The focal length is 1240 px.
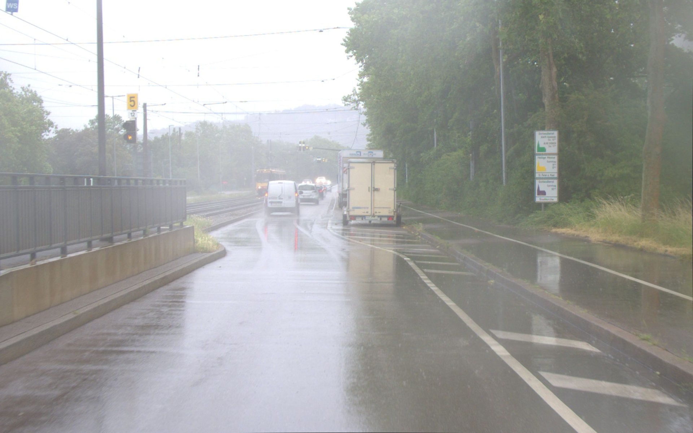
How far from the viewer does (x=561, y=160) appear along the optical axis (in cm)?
3898

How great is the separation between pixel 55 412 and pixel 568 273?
105 ft

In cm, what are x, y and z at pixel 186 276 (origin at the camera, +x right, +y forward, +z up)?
(-255, 1993, -103)

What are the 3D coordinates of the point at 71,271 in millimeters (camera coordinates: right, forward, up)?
(-3148, 14270, -682)

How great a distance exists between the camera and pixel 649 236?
91.9 ft

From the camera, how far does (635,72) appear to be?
4486 cm

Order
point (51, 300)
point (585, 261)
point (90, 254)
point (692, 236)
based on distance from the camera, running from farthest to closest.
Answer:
point (585, 261) → point (692, 236) → point (90, 254) → point (51, 300)

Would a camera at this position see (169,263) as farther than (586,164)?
No

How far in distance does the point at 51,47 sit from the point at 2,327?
18758 mm

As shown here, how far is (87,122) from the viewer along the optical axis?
29.1 meters

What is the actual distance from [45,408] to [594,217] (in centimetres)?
2953

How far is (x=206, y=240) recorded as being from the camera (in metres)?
25.9

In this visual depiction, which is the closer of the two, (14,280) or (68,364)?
(68,364)

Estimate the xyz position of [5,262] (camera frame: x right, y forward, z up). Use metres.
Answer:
(-3.35, 12.23, -0.50)

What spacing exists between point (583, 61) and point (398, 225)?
30.6 ft

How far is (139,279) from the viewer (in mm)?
17974

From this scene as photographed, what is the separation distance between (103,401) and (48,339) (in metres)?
3.22

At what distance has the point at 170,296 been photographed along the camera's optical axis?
657 inches

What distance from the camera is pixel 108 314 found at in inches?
550

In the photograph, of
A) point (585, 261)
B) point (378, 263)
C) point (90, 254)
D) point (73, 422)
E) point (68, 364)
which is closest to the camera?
point (73, 422)

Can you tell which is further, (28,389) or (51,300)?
(51,300)

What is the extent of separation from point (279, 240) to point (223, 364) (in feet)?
167

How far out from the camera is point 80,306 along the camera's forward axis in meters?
13.9
